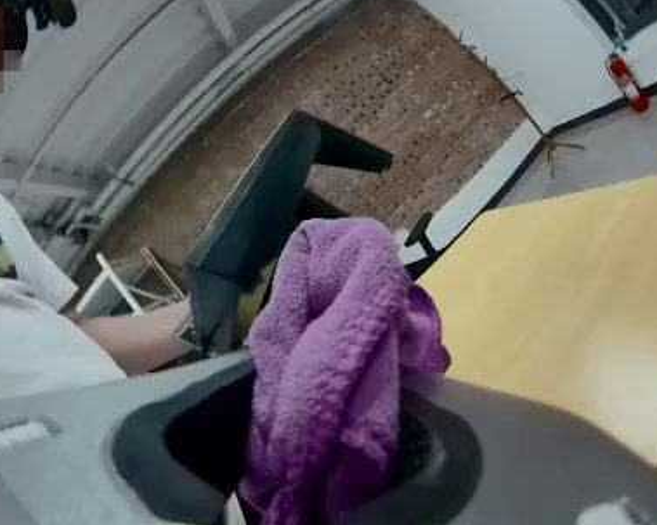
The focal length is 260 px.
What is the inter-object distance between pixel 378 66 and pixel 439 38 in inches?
29.82

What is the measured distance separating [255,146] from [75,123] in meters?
1.459

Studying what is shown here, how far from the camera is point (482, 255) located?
526mm

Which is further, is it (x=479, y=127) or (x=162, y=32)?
(x=479, y=127)

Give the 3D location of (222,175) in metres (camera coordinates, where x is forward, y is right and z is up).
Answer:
(2.068, -0.906, 0.738)

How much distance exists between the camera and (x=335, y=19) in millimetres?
1911

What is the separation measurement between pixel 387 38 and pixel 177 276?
2967 mm

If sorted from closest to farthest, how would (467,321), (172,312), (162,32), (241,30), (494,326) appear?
(172,312)
(494,326)
(467,321)
(162,32)
(241,30)

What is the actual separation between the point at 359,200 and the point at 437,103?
1.163 metres

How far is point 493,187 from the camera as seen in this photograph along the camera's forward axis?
2.140 metres

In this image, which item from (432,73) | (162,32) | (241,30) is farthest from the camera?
(432,73)

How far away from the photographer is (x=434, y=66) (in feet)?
6.547

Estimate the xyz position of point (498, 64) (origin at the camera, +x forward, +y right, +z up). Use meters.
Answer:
(1.887, 1.673, 1.799)

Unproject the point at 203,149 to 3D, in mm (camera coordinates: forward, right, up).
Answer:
(2034, -1098, 987)

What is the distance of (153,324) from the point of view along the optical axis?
0.998ft

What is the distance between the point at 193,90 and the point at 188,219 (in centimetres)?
109.0

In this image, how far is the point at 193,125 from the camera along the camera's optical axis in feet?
6.215

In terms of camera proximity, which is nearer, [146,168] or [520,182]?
[146,168]

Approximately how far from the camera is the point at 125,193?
1.834 meters

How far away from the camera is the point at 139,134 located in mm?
1899

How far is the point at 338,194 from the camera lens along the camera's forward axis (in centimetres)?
211.1

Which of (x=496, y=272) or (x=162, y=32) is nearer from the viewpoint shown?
(x=496, y=272)

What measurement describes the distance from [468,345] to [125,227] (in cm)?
279.0
